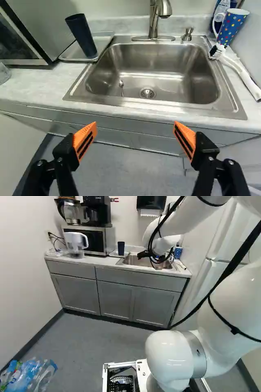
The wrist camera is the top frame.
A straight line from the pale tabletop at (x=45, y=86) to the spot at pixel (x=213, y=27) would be 872 millimetres long.
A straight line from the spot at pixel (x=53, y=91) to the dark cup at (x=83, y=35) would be 289 millimetres long.
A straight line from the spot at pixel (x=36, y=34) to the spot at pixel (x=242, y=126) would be 818 millimetres long.
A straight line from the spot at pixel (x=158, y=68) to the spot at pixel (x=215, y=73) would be 347 millimetres long.
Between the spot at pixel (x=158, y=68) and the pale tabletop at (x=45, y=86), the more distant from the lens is the spot at pixel (x=158, y=68).
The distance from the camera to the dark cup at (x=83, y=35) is 454 millimetres.
